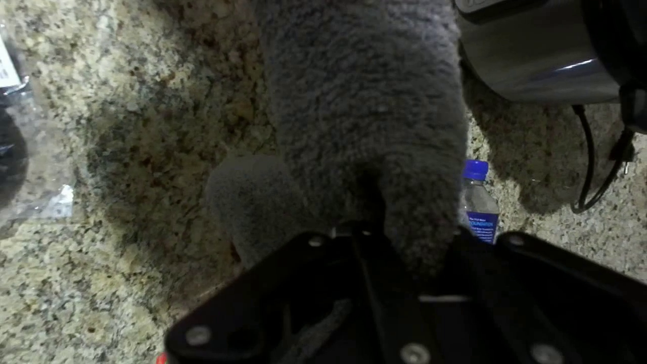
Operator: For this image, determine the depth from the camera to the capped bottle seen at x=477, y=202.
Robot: 43.3 centimeters.
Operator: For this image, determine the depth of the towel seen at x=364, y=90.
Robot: 12.4 centimeters.
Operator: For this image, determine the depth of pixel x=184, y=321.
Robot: 8.6 centimeters.
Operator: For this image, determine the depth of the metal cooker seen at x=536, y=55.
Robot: 34.1 centimeters.
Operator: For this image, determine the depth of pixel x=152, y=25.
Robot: 34.0 centimeters.
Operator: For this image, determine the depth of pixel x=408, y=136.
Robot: 12.3 centimeters.
